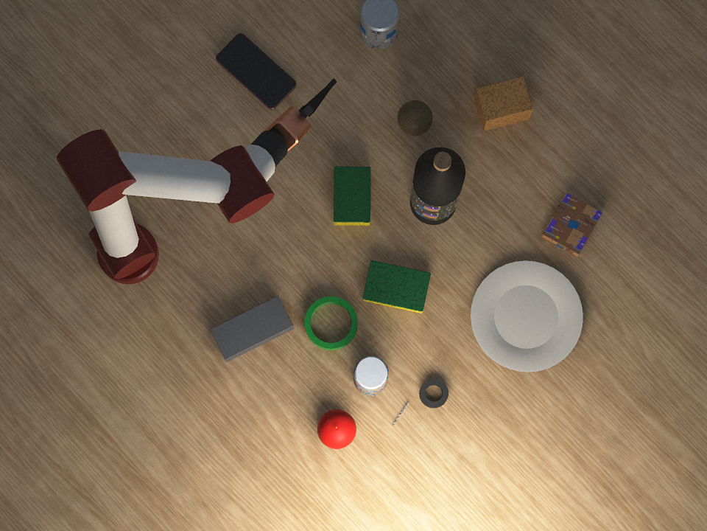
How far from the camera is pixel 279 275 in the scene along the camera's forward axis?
289.4 cm

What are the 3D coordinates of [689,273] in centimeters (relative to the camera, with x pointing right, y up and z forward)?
(62.4, -1.6, 289.5)

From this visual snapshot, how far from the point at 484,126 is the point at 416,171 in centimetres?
28.7

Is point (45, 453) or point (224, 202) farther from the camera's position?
point (45, 453)

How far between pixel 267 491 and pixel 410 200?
59.3 cm

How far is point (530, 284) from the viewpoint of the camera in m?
2.886

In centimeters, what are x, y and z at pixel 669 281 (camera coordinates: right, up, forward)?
(58.5, -2.9, 289.2)

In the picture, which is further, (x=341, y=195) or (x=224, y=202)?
(x=341, y=195)

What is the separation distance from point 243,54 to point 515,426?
868 millimetres

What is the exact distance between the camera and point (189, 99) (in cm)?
295.6

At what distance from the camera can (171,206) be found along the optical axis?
2918mm

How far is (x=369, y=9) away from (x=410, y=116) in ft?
0.691

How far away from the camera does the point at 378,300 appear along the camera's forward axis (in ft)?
9.377

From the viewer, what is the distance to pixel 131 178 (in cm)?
232.2

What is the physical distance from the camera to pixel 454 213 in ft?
9.565

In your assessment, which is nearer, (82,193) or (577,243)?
(82,193)

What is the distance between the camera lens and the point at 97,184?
229.8cm
